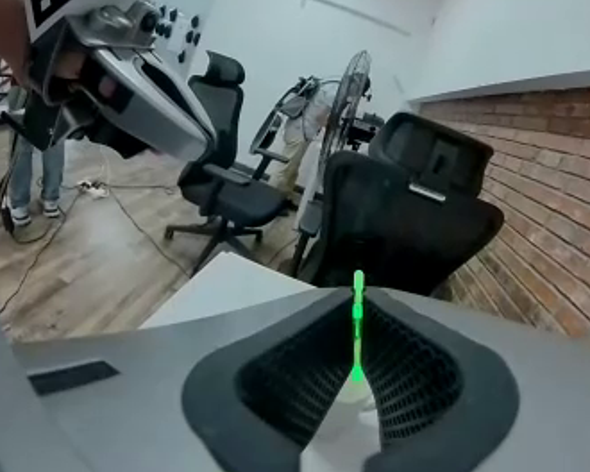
depth to pixel (256, 301) (centimeters)	51
depth to pixel (258, 84) (centimeters)	271
depth to pixel (286, 220) (centimeters)	252
depth to pixel (438, 172) (centimeters)	56
depth to pixel (488, 104) (centimeters)	103
depth to pixel (426, 126) (centimeters)	57
